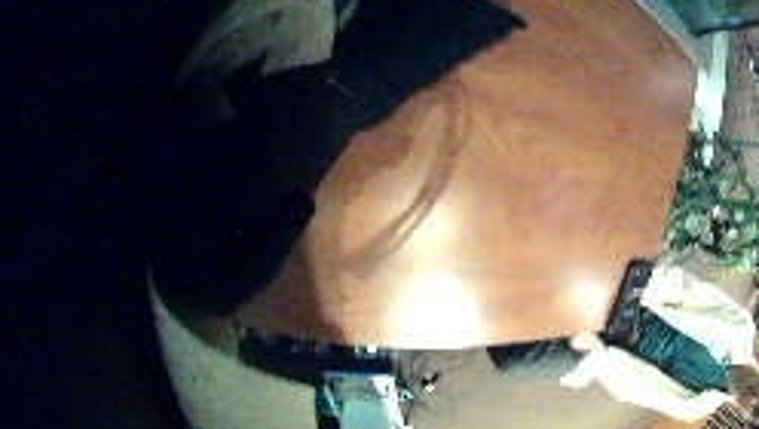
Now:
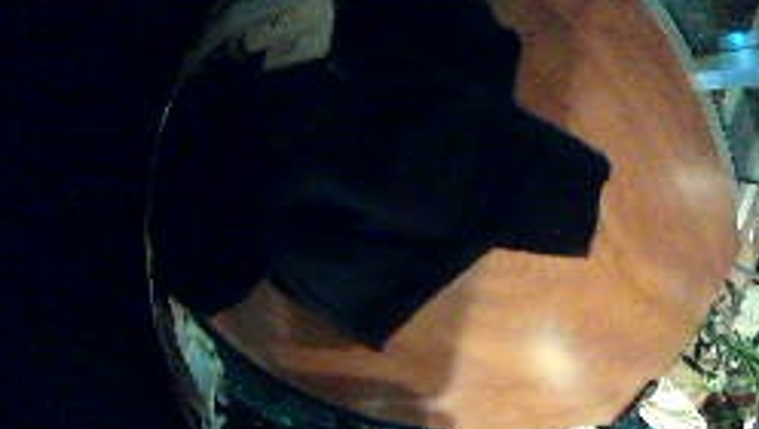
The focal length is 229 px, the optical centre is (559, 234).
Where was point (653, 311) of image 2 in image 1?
[552, 135]
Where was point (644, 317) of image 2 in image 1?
[537, 145]
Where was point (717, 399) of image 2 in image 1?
out of view
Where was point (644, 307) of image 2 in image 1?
[526, 129]
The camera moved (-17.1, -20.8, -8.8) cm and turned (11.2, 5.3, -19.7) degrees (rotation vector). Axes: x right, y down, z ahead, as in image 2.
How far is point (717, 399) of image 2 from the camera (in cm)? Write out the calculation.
Match in image 1: out of view, so can't triangulate
Depth: about 436.4 cm
